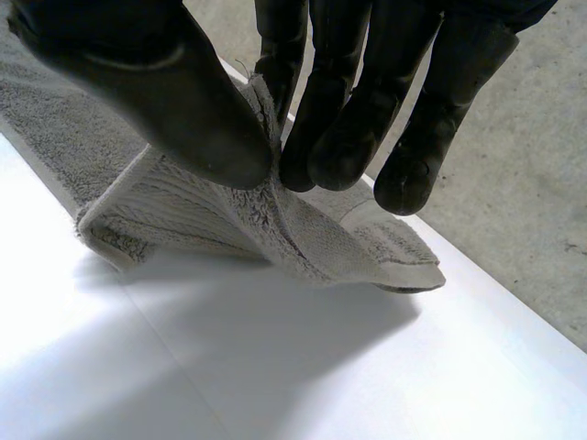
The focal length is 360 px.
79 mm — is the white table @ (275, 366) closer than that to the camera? no
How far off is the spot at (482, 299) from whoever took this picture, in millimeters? The depth is 453 mm.
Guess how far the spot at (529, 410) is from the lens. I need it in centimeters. The spot at (529, 410) sits about 29.8 cm away.
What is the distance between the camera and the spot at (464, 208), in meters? The depth is 0.588 m.
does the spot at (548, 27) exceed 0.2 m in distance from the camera yes
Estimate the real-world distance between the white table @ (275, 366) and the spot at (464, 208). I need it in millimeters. I'd say 502 mm.
